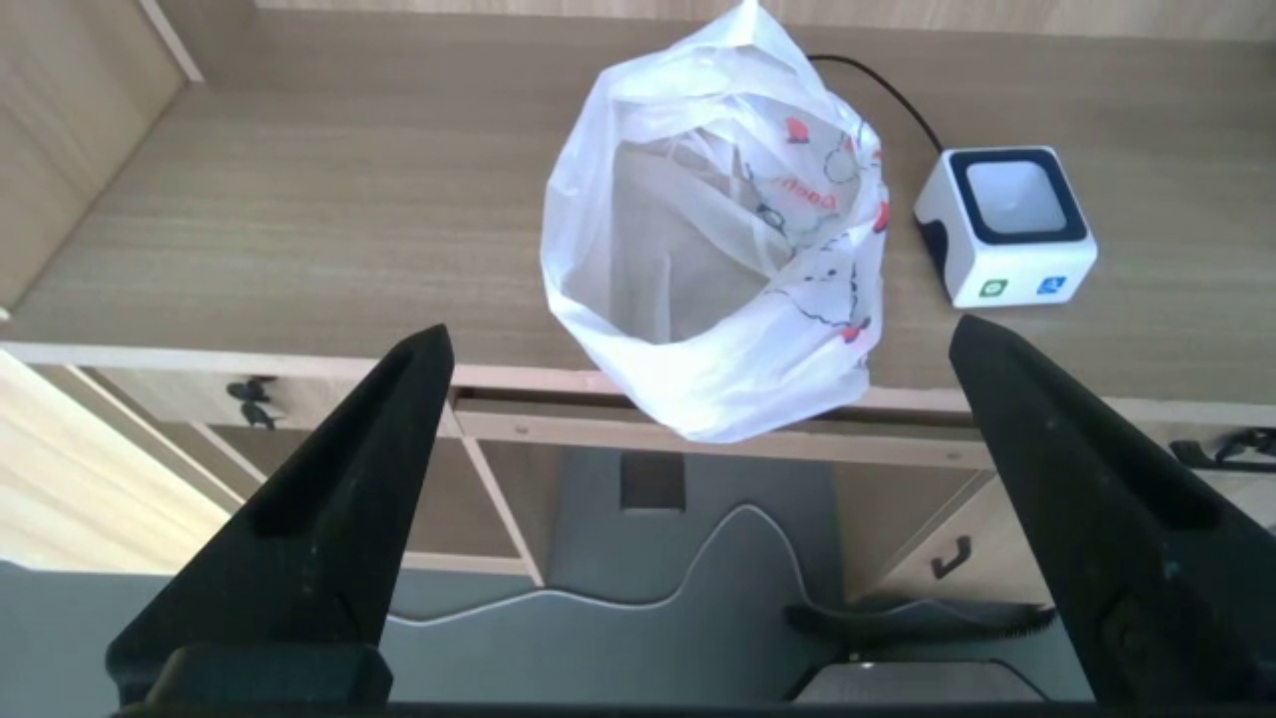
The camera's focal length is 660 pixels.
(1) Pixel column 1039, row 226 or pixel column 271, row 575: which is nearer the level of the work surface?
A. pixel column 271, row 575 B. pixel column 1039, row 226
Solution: B
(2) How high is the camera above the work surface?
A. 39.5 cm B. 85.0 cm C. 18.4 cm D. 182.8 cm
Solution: A
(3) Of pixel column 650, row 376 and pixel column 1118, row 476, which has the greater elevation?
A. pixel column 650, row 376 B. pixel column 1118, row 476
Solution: B
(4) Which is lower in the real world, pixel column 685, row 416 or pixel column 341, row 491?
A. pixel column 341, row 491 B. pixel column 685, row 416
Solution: B
